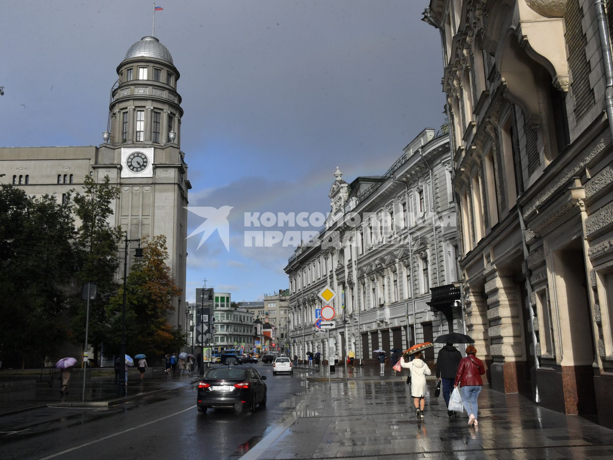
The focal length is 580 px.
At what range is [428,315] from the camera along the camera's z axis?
119 feet

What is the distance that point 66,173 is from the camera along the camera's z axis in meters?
71.3

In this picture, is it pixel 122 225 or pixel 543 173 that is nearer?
pixel 543 173

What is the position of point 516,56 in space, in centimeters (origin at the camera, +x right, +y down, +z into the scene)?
(463, -382, 1277)

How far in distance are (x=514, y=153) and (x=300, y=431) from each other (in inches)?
363

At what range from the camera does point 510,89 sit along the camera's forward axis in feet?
42.1

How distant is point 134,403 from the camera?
71.8 feet

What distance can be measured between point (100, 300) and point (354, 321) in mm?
23437

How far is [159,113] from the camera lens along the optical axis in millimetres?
73775

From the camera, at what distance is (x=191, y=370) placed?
56.5m

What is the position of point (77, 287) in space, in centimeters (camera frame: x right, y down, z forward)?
(-2250, 566, 5770)

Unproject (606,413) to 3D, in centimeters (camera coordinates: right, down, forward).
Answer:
(506, 309, 972)

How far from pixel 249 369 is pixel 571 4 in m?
13.0

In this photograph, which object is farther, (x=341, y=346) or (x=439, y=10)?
(x=341, y=346)

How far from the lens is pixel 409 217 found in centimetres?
3902

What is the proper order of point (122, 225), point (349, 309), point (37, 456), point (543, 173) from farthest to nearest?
point (122, 225), point (349, 309), point (543, 173), point (37, 456)

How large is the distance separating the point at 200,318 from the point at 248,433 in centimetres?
5424

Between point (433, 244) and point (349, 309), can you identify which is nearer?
point (433, 244)

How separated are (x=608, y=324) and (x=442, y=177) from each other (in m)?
25.0

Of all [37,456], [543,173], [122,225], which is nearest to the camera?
[37,456]

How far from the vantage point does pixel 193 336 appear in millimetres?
69354

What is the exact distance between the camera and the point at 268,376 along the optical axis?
4385 cm

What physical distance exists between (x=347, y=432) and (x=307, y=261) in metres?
62.0
